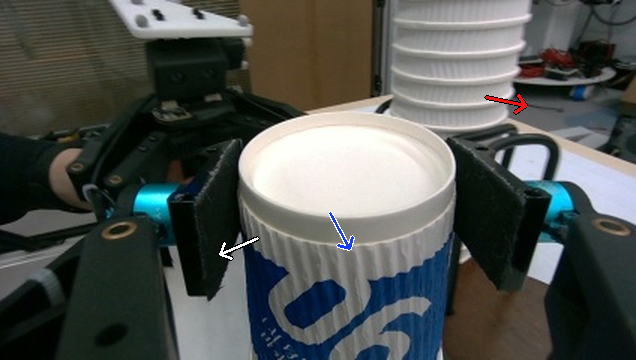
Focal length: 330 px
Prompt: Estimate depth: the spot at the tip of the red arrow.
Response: Roughly 2.366m.

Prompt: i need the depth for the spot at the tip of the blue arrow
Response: Maybe 0.073m.

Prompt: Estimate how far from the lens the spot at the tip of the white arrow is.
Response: Somewhere near 0.086m.

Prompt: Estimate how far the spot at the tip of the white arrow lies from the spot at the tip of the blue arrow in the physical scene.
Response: ~0.035m

